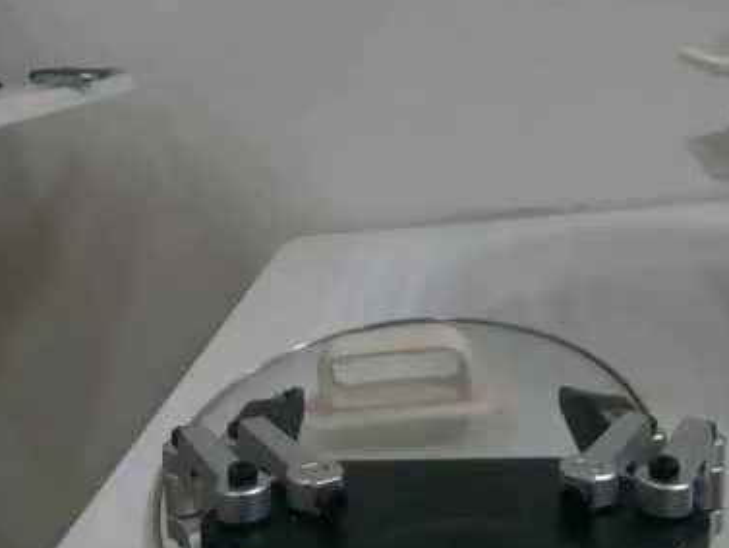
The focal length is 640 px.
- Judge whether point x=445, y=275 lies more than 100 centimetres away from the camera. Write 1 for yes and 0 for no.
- 0
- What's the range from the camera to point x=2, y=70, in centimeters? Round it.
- ~75 centimetres
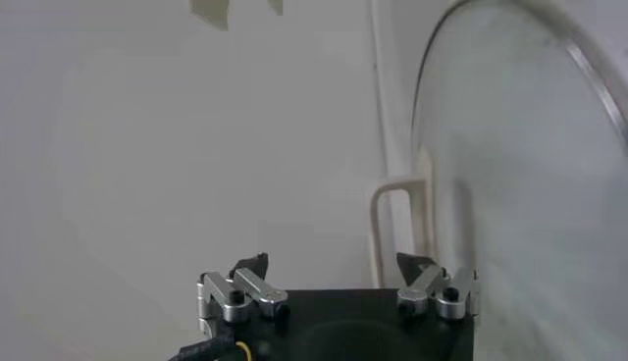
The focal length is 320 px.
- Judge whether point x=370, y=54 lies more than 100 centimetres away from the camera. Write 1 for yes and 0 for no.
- 0
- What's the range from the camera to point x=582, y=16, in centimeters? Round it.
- ~11 centimetres
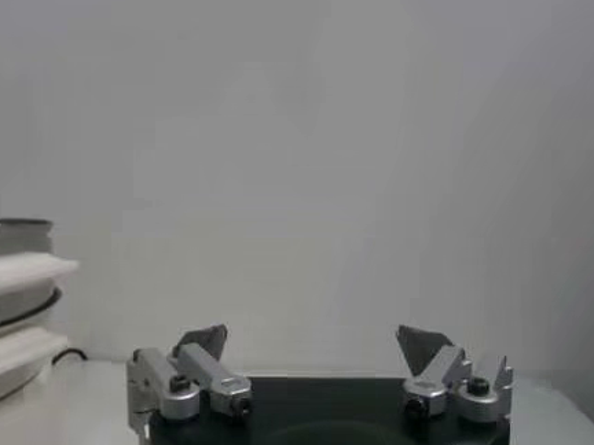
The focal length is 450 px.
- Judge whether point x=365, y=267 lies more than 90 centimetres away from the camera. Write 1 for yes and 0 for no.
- 0
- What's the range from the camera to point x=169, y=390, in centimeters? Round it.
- ~14 centimetres
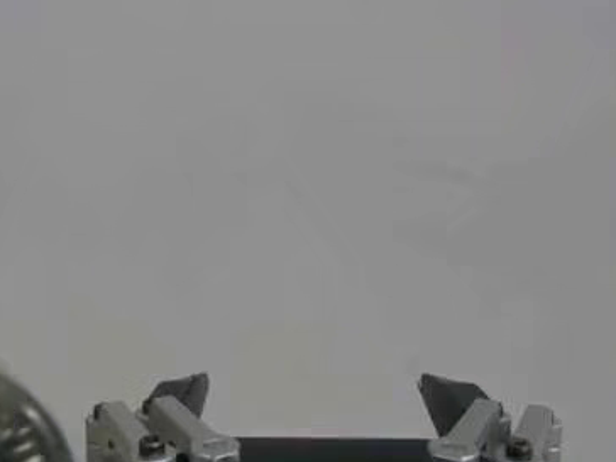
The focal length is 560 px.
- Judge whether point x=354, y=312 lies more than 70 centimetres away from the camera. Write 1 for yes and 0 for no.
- 0
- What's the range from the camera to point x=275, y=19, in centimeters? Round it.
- ~46 centimetres
